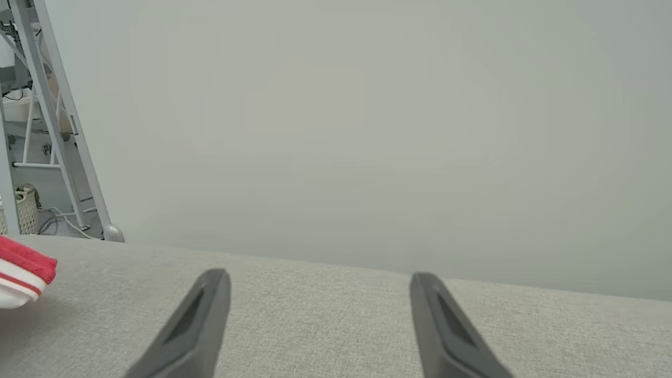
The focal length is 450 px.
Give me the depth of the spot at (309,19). About 561 millimetres
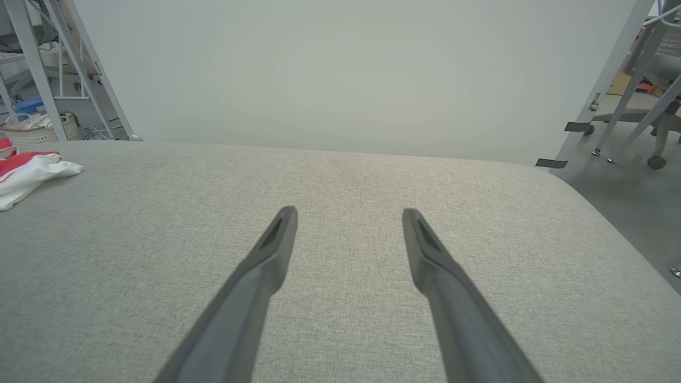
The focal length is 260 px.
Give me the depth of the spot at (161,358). About 194 millimetres
